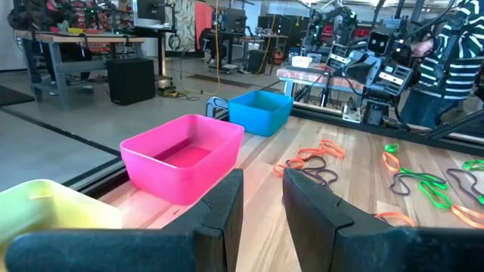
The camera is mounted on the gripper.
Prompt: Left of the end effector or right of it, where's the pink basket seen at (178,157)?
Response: I'd say left.

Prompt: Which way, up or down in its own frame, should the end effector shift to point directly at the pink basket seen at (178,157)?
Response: The gripper should go down.

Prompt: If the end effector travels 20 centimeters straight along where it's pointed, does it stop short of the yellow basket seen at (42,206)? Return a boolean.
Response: False

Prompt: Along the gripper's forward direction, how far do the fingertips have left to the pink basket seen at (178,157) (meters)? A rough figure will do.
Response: Still 0.32 meters.

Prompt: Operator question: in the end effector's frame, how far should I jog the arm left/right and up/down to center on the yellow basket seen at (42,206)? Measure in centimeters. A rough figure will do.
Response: Shift 22 centimeters left and 10 centimeters down.

